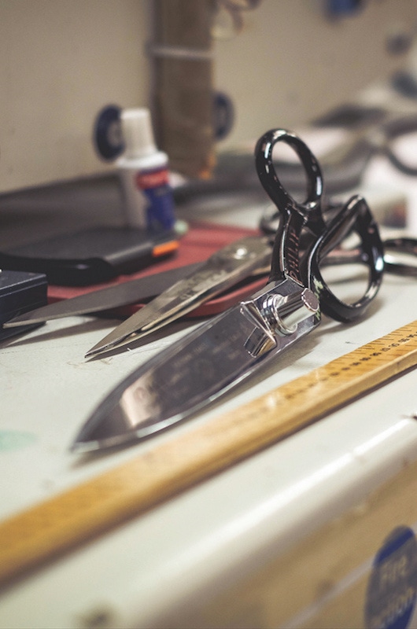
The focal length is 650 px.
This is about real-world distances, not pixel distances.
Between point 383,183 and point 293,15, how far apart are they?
233 mm

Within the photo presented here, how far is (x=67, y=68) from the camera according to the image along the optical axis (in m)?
0.57

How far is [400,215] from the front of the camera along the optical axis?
0.76 meters

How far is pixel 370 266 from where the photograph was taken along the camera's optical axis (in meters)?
0.45

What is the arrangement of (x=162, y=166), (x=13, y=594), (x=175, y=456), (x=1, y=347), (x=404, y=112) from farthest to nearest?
(x=404, y=112), (x=162, y=166), (x=1, y=347), (x=175, y=456), (x=13, y=594)

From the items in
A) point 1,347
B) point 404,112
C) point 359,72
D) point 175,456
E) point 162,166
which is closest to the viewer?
point 175,456

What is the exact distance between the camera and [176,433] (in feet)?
0.97

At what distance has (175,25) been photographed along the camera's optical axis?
2.08 ft

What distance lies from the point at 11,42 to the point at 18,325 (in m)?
0.27

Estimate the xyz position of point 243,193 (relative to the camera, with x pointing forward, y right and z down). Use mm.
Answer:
(820, 44, -153)

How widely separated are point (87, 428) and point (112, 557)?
59 mm

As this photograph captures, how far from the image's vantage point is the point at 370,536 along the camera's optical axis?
296 millimetres

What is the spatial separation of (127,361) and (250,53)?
1.65 ft

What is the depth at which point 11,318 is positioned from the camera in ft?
1.32

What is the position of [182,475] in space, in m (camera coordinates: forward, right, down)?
(0.26, -0.01, 0.06)

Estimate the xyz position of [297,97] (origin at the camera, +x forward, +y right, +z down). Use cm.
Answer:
(83, 11, -28)

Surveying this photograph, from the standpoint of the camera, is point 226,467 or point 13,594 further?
point 226,467

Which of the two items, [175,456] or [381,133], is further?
[381,133]

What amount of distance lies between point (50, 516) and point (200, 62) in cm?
54

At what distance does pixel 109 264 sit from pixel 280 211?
0.45ft

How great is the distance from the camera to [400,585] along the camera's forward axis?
320mm

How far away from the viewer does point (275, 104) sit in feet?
2.64
